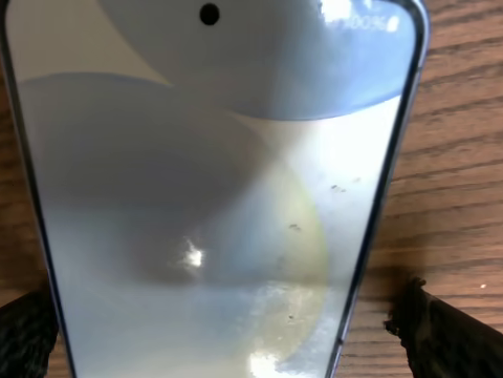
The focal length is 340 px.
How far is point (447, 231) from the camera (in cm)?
8.5
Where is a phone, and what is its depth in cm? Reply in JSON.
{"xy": [211, 111], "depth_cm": 6.7}
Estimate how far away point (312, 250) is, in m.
0.081
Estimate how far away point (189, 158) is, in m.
0.071
